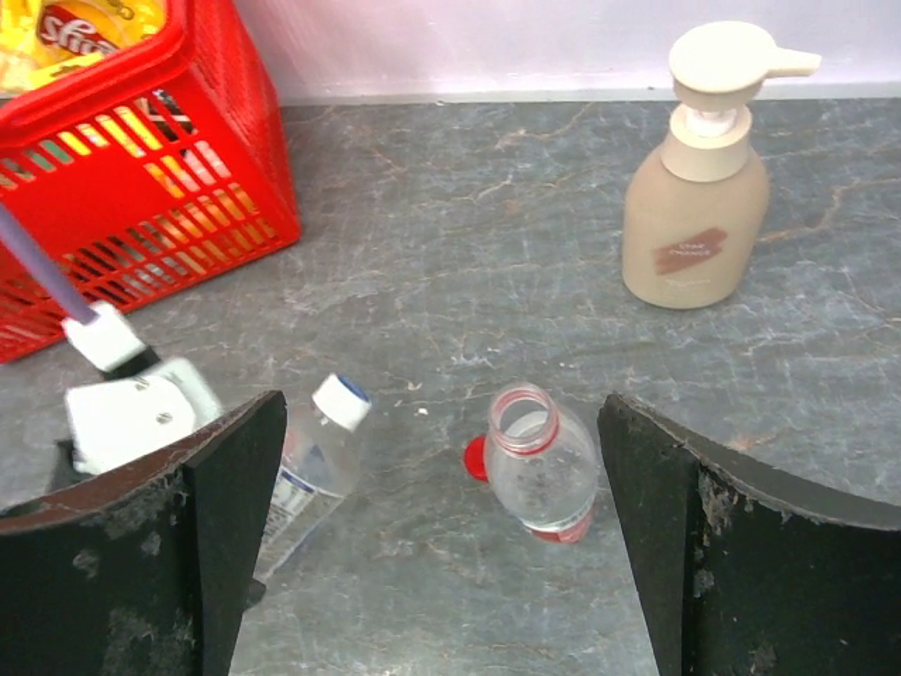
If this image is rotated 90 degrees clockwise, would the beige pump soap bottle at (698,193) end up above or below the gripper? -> below
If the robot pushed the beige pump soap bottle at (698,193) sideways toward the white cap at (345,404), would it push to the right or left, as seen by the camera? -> left
